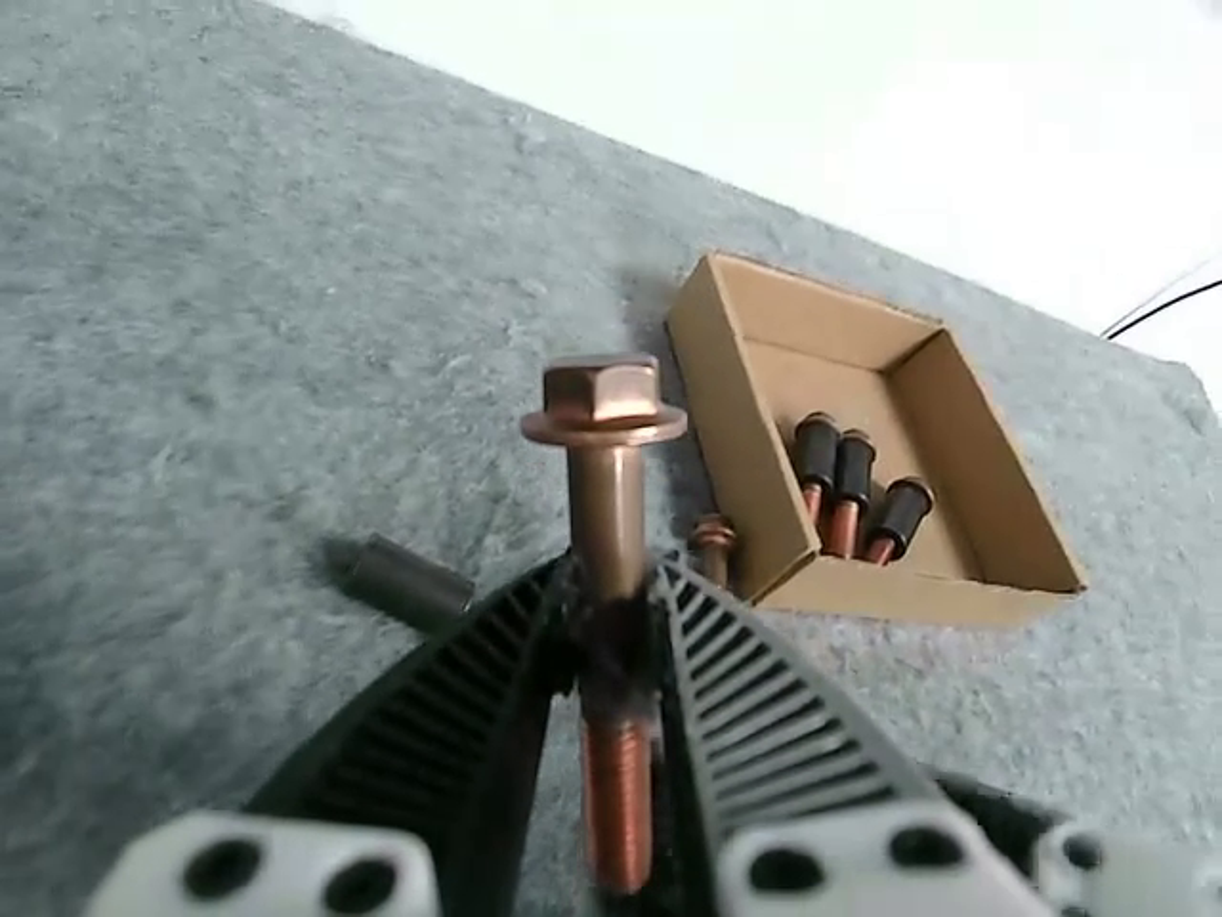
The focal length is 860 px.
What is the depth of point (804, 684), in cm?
9.2
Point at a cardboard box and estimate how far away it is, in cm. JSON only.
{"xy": [774, 344], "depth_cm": 43.1}
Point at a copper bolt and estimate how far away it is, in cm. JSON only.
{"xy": [604, 409], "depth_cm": 10.4}
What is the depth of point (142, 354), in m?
0.264
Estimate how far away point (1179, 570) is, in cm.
49.6
